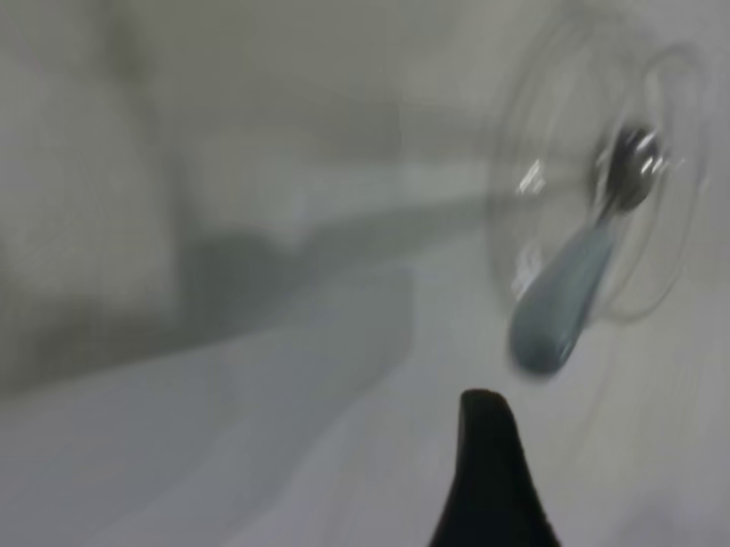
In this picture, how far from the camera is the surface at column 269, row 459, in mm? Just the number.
147
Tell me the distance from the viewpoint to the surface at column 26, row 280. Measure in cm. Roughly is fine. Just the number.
10
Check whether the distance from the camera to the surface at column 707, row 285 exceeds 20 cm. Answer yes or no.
yes
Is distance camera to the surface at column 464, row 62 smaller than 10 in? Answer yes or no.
yes
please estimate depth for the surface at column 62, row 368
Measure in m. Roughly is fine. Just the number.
0.11
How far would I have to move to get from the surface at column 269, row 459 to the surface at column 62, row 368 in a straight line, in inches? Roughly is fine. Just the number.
2
